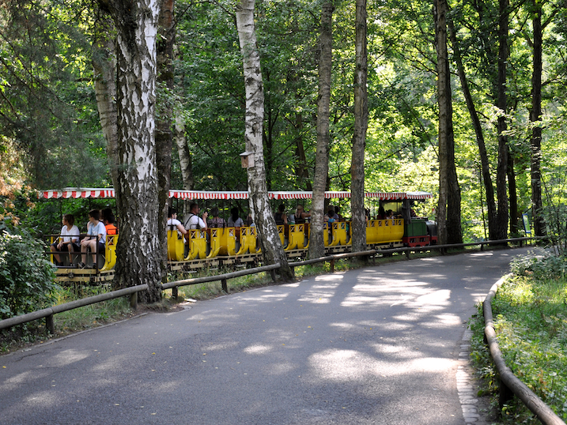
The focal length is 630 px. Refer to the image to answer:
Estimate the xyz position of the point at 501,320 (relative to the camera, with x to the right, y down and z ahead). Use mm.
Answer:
(3073, 1520, 8795)

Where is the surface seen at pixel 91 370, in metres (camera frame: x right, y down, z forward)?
(-2.23, 1.83, 7.28)

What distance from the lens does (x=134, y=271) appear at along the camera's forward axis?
1195cm

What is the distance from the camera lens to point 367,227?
88.4 feet

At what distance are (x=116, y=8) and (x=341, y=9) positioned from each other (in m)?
15.2

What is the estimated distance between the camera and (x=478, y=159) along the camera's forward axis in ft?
153

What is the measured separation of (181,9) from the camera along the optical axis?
74.2 ft

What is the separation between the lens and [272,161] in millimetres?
30021

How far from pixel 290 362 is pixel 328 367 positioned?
525mm

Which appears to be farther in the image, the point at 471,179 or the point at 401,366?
the point at 471,179

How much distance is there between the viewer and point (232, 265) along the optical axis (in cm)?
2098

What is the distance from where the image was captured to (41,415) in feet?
18.5

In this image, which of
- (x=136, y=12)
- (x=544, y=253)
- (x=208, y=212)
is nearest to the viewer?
(x=136, y=12)

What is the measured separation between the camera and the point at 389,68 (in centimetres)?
4135

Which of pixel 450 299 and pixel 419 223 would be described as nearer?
pixel 450 299

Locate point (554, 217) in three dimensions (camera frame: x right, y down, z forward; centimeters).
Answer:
(684, 13, 1575)

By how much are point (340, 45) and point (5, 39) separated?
18.9 meters

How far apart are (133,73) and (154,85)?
19.8 inches

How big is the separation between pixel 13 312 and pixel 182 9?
52.2 ft

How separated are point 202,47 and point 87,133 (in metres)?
14.0

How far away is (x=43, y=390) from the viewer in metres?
6.41

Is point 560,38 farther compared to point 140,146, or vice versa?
point 560,38

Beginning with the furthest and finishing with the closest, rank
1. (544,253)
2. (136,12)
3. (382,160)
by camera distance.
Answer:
1. (382,160)
2. (544,253)
3. (136,12)
